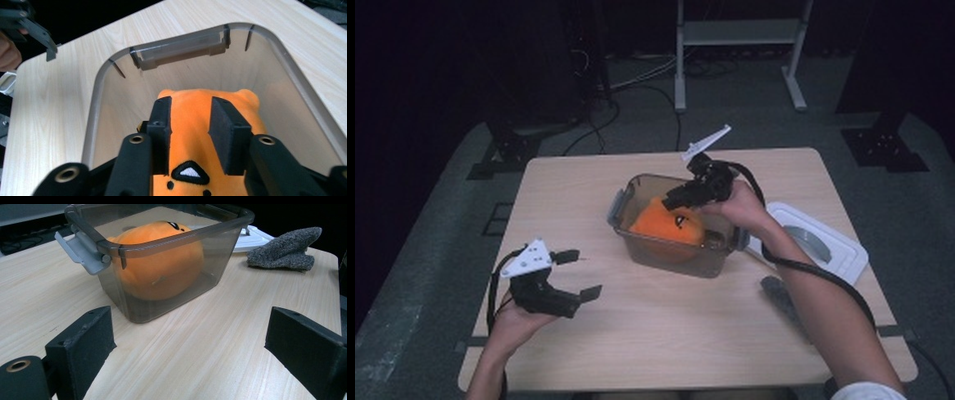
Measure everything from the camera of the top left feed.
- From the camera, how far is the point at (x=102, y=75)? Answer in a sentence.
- It's roughly 165 mm from the lens.
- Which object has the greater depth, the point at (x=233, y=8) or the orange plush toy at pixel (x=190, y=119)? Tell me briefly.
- the point at (x=233, y=8)
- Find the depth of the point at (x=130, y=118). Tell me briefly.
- 287 mm or so.
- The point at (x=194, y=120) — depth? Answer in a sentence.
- Its depth is about 140 mm.
